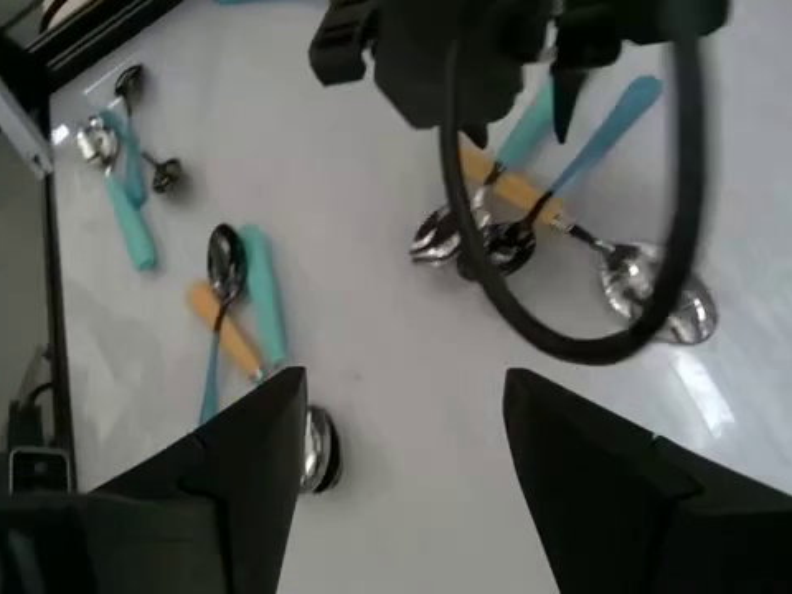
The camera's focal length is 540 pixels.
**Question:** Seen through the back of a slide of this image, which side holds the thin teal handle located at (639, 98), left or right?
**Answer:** Left

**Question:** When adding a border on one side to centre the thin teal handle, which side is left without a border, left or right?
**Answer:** Left

